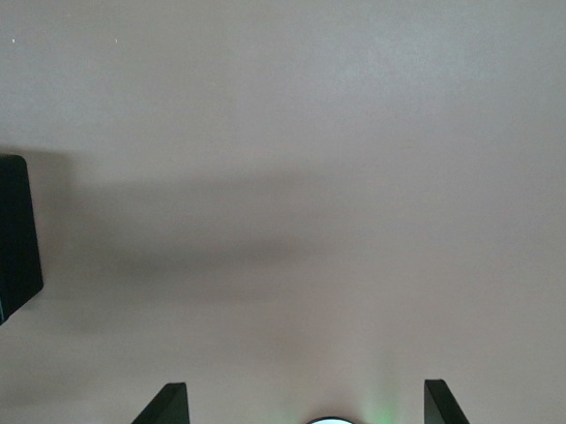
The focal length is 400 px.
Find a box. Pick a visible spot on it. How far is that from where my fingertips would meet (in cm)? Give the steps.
Where the fingertips would meet: at (307, 388), depth ≈ 16.4 cm
Box: at (16, 236), depth ≈ 57.1 cm
Forward = object depth − fingertip depth = 57.1 − 16.4 = 40.7 cm
Right of the fingertips ≈ -44.7 cm
Down from the fingertips ≈ -6.9 cm
Straight-line distance = √(forward² + right² + down²) = √(40.7² + (-44.7)² + (-6.9)²) = 60.8 cm
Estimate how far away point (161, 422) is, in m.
0.126
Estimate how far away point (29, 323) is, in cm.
68.1
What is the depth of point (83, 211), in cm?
62.0
